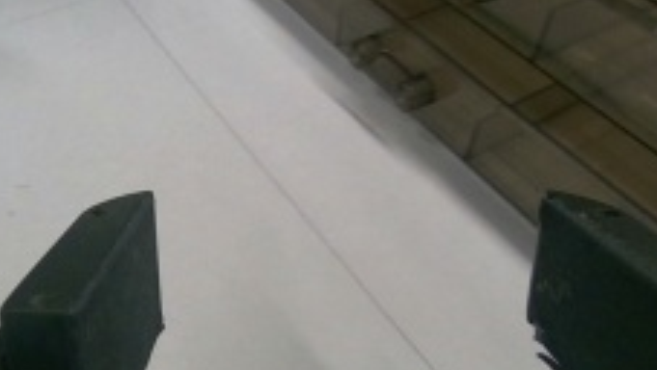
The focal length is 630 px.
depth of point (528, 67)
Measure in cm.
19.2

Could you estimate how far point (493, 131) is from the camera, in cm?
20.9

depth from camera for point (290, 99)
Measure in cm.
22.9

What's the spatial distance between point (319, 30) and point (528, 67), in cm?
9.3

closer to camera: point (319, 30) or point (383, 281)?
point (383, 281)

